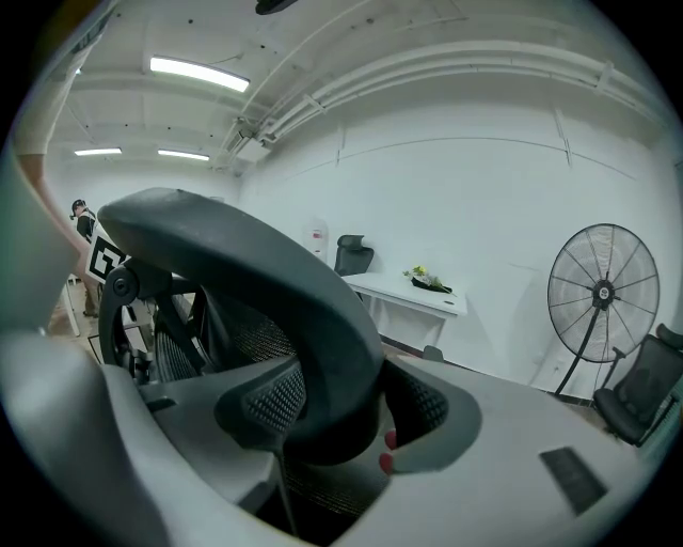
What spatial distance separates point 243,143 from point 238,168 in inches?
90.71

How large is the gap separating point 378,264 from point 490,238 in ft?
3.866

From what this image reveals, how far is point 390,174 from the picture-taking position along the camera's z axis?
66.43 inches

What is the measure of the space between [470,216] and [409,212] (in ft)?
1.999

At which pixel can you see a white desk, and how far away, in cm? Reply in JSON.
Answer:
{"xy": [416, 290], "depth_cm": 127.9}

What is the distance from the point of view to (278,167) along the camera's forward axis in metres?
3.232

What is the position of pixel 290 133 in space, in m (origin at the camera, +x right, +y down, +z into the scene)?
(-1.166, -3.202, 2.934)

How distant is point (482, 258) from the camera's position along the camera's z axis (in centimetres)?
119.8

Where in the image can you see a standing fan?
(600, 294)

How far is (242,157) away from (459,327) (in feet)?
17.939

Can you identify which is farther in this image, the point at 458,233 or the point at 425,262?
the point at 425,262

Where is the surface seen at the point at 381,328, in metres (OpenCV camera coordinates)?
(0.490, 0.684, 1.925)

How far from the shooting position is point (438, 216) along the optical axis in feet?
4.666

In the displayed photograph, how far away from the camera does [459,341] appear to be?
136.5cm

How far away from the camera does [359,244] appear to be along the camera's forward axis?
5.817ft

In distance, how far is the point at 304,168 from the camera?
262.8 centimetres

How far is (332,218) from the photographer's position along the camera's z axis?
7.461 ft

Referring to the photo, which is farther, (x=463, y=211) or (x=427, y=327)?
(x=427, y=327)

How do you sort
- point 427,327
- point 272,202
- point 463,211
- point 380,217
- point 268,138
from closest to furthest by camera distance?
point 463,211 < point 427,327 < point 380,217 < point 268,138 < point 272,202
